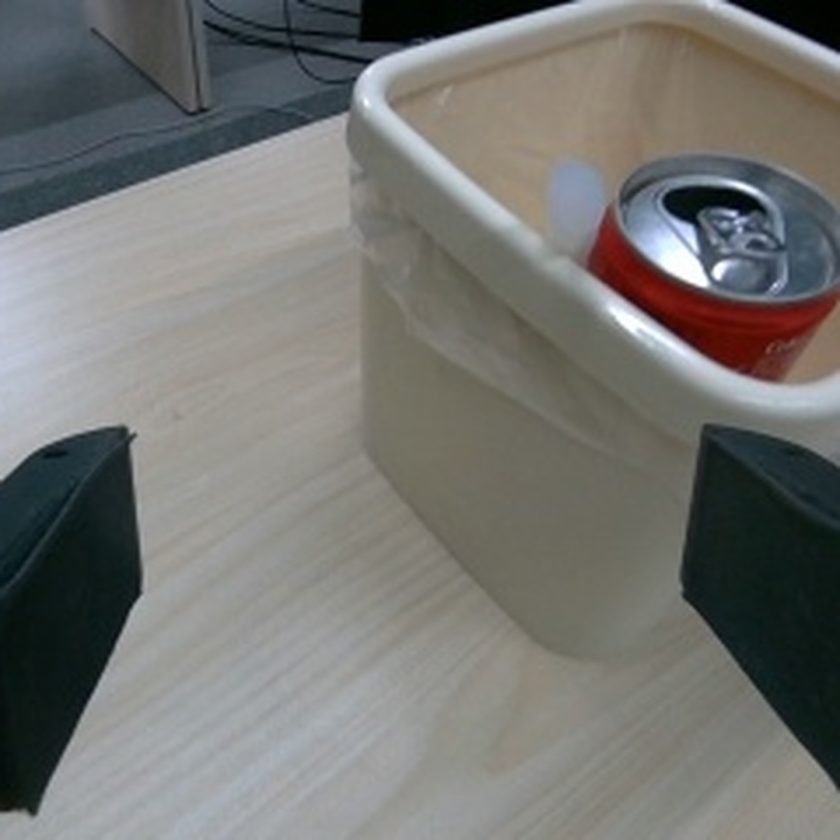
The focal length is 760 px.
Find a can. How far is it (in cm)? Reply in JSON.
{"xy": [726, 243], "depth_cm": 17.2}
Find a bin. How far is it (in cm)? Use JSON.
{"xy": [540, 400], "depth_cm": 19.4}
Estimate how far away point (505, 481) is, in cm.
23.5
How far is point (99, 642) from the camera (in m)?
0.09
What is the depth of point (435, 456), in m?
0.27
